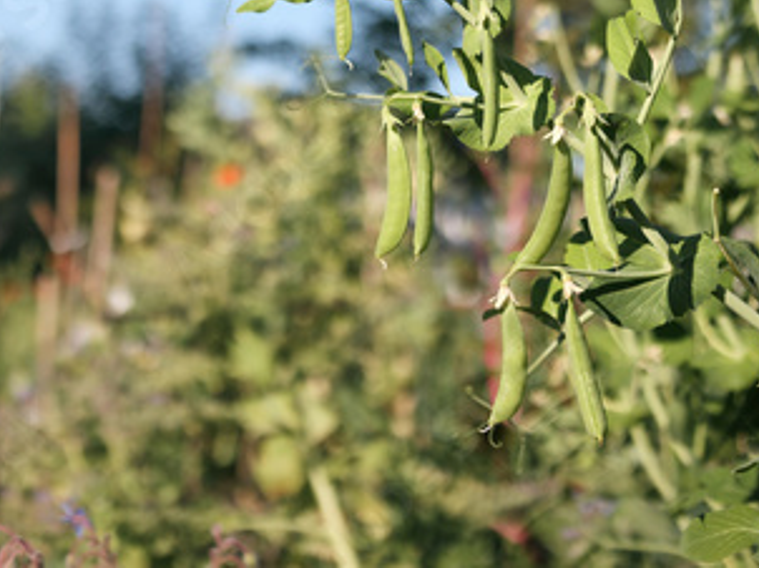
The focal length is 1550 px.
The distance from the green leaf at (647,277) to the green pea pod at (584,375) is 56 millimeters.
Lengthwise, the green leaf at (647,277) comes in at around 72 millimeters.
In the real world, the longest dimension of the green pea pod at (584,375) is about 68 millimeters.
